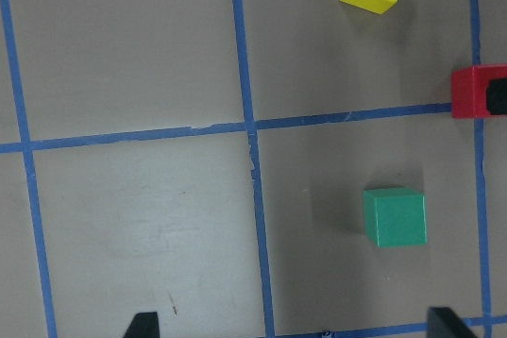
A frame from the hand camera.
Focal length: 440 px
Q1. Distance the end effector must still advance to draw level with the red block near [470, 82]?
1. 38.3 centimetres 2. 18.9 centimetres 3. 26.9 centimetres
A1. 3. 26.9 centimetres

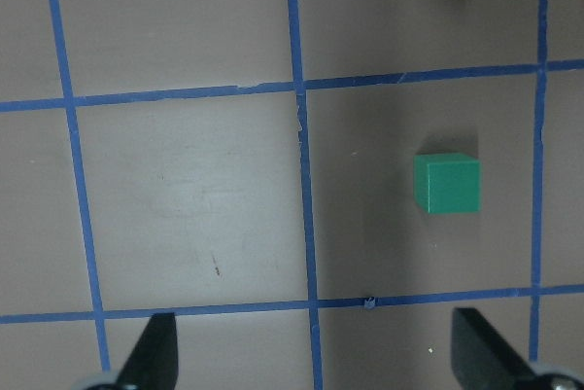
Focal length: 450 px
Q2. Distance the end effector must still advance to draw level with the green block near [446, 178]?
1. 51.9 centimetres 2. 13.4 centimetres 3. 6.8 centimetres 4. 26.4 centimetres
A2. 4. 26.4 centimetres

